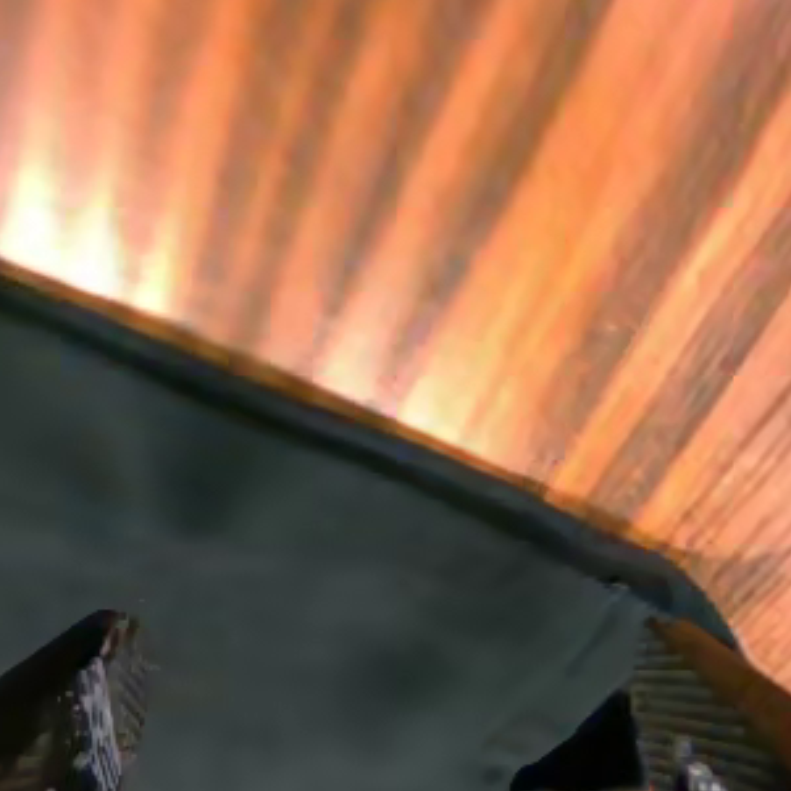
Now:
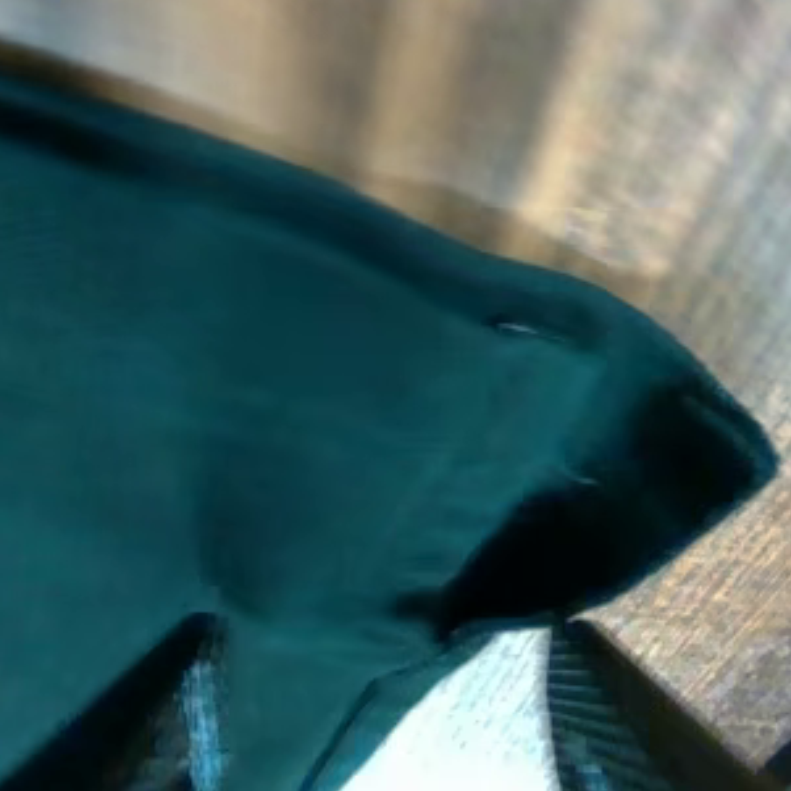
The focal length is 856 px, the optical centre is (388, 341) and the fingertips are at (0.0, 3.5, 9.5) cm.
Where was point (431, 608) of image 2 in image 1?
[508, 778]
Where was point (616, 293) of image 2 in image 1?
[688, 572]
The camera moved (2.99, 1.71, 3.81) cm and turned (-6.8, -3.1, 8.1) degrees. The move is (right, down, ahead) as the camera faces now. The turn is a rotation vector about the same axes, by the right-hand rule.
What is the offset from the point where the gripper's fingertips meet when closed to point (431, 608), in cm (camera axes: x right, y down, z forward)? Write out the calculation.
Match in image 1: (508, 778)
Lens distortion: small
Corrected for the turn = (508, 778) rotated by (6.8, 3.1, -8.1) degrees = (600, 638)
Disparity in x = 600 − 431 = 169 px
Pixels from centre = 600 − 388 = 212 px
Depth = (focal length × move right − pixels from centre × move ahead) ÷ disparity = (856 × 2.99 − 212 × 3.81) ÷ 169 = (2559.44 − 807.72) ÷ 169 = 1751.72 ÷ 169 = 10.4 cm
Right of the camera = (x − centre x) × depth ÷ focal length = (431 − 388) × 10.4 ÷ 856 = 0.5 cm
Down from the camera = (y − centre y) × depth ÷ focal length = (608 − 341) × 10.4 ÷ 856 = 3.2 cm
From the fingertips = (right, down, depth) − fingertips = (0.5, 3.2, 10.4) − (0.0, 3.5, 9.5) = (0.5, -0.3, 0.9) cm
If I closed now, would that point be between the fingertips? maybe
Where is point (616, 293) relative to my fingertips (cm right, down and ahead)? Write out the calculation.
Match in image 1: (688, 572)
Lens distortion: small
Corrected for the turn = (688, 572) rotated by (6.8, 3.1, -8.1) degrees = (756, 423)
Disparity in x = 756 − 616 = 140 px
Pixels from centre = 756 − 388 = 368 px
Depth = (focal length × move right − pixels from centre × move ahead) ÷ disparity = (856 × 2.99 − 368 × 3.81) ÷ 140 = (2559.44 − 1402.08) ÷ 140 = 1157.36 ÷ 140 = 8.3 cm
Right of the camera = (x − centre x) × depth ÷ focal length = (616 − 388) × 8.3 ÷ 856 = 2.2 cm
Down from the camera = (y − centre y) × depth ÷ focal length = (293 − 341) × 8.3 ÷ 856 = -0.5 cm
From the fingertips = (right, down, depth) − fingertips = (2.2, -0.5, 8.3) − (0.0, 3.5, 9.5) = (2.2, -4.0, -1.2) cm
If I closed now, would that point be between the fingertips? no
